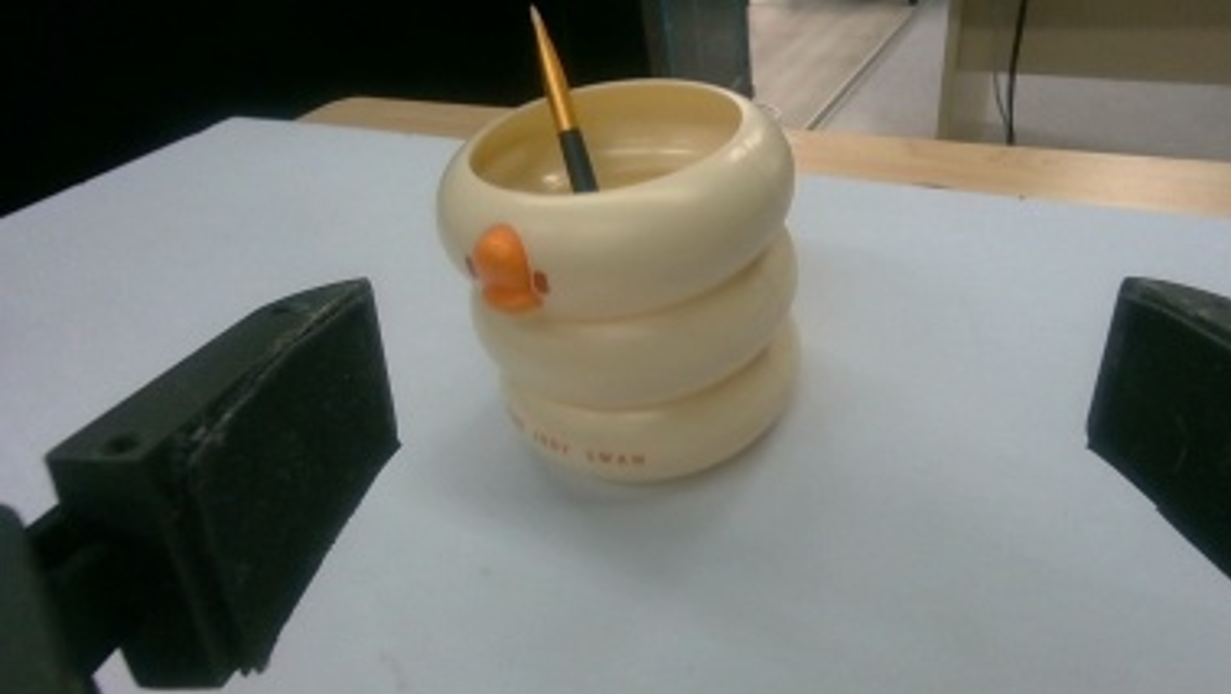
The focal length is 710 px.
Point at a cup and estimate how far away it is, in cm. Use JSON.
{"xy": [630, 275], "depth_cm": 17.3}
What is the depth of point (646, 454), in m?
0.211
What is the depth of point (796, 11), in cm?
324.4
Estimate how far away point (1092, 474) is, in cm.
20.6
